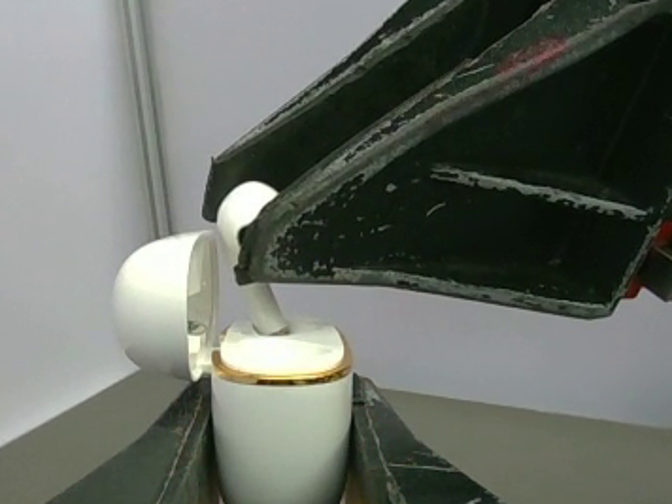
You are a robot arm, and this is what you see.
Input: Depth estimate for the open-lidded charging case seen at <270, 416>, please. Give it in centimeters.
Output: The open-lidded charging case seen at <270, 416> sits about 11.3 cm away.
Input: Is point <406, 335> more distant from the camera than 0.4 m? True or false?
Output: True
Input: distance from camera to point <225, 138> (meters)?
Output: Around 0.994 m.
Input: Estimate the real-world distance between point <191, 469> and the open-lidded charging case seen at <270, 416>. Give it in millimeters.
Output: It's about 18 mm.
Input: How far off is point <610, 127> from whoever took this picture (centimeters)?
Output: About 15.6 cm from the camera.
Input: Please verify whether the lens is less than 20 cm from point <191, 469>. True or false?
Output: True
